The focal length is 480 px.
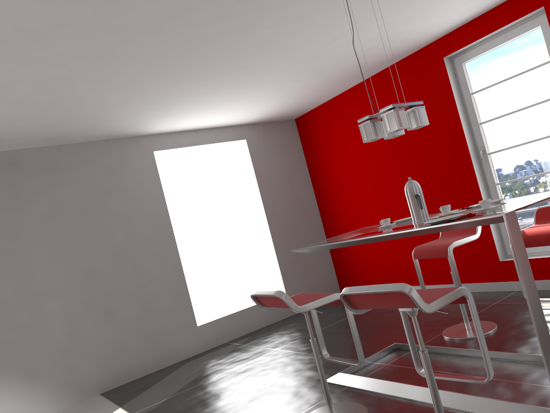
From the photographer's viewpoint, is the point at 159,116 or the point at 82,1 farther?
the point at 159,116

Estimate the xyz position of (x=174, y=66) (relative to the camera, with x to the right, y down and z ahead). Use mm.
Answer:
(-781, -1090, 3712)

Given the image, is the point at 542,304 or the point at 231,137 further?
the point at 231,137

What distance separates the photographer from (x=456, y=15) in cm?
423

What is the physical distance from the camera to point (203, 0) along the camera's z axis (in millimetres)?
2822

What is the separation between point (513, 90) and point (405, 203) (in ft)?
5.48

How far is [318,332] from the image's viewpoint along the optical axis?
10.2 feet

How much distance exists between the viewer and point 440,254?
3.65m

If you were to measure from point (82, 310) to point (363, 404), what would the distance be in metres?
3.17

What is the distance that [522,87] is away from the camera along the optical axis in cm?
435

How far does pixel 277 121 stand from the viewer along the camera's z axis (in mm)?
6671

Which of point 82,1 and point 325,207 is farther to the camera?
point 325,207

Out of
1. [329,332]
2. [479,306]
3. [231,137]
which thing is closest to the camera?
[479,306]

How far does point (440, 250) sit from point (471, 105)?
187 centimetres

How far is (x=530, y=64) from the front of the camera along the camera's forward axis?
14.0 ft

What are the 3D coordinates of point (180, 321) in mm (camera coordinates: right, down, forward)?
(-1077, 1308, 5409)

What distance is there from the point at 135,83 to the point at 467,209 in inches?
106

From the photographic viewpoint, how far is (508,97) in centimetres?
446

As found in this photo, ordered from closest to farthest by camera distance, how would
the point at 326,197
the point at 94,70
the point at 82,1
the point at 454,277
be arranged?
the point at 82,1 → the point at 94,70 → the point at 454,277 → the point at 326,197

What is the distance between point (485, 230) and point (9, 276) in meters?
4.68

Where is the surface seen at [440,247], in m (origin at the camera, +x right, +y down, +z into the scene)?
(1.27, 0.32, 3.66)

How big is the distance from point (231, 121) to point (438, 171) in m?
2.55

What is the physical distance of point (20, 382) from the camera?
447cm
